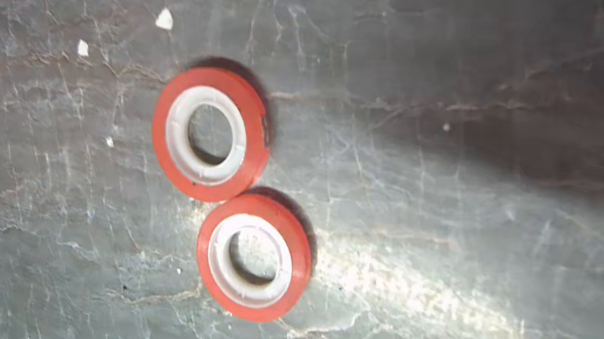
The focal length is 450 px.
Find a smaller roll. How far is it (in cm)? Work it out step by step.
Pixel: (257, 301)
Endpoints: (231, 200), (280, 317)
Apparent span = sqrt((280 - 231)**2 + (317 - 200)**2) = 127 px
True span ~ 5.2 cm
Distance = focal length * true span / apparent span = 450 * 5.2 / 127 = 18.4 cm
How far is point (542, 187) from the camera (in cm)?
15.7
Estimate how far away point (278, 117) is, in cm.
18.6
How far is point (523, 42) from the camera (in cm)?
15.2
